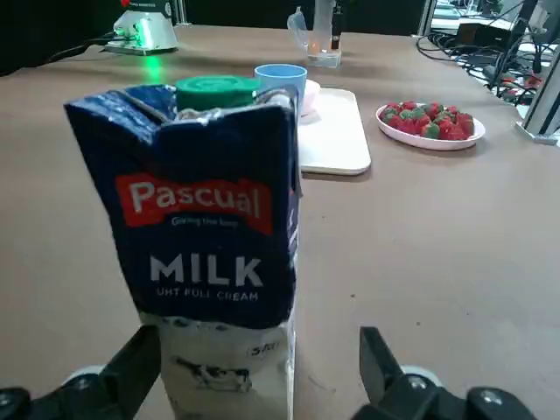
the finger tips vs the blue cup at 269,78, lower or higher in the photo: Lower.
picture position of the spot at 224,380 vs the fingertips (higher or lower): Lower.
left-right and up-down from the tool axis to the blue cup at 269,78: Left 1.0 centimeters / up 20.3 centimeters.
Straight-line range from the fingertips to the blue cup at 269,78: 40.0 centimeters.
